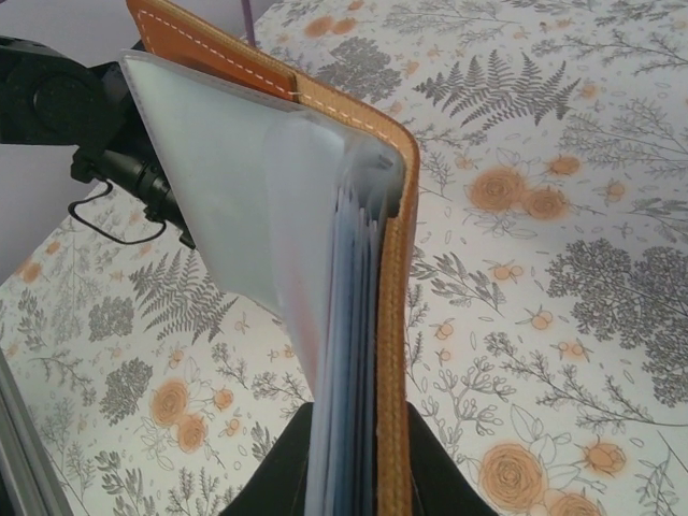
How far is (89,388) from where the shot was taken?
459 millimetres

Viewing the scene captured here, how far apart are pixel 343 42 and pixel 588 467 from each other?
511mm

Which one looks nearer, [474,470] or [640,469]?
[640,469]

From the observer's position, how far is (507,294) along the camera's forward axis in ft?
1.11

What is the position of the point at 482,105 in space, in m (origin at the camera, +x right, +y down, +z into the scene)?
(0.131, -0.144, 0.435)

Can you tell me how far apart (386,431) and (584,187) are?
353mm

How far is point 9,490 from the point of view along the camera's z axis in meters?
0.43

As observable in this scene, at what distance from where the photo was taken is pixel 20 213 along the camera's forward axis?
62.0cm

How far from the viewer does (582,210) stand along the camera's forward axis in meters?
0.35

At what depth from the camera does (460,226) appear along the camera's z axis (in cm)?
38.2

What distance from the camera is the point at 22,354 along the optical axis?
525 mm

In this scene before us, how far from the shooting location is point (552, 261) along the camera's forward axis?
0.34m

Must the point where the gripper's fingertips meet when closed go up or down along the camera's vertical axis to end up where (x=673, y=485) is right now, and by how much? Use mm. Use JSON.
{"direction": "down", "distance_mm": 93}

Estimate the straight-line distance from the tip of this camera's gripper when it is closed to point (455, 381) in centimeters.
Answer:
24.7

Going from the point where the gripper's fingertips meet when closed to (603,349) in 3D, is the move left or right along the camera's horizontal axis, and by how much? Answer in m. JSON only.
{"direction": "right", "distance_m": 0.166}

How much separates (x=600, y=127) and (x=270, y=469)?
1.329 feet

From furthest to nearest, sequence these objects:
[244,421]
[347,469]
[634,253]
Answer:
1. [244,421]
2. [634,253]
3. [347,469]

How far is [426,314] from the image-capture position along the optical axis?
1.171 feet

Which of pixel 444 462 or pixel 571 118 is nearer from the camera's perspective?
pixel 444 462

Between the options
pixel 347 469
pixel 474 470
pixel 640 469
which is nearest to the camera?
pixel 347 469

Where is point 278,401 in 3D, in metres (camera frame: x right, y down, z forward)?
(-0.052, 0.116, 0.371)

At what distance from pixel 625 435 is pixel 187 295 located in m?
0.39

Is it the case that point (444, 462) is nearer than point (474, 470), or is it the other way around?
point (444, 462)

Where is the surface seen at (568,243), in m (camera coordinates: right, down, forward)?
(0.167, -0.011, 0.340)

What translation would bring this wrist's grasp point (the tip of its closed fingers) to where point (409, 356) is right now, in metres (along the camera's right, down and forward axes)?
(0.045, 0.039, 0.252)

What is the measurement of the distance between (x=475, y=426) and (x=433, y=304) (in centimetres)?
9.5

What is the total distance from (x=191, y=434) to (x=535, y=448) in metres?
0.27
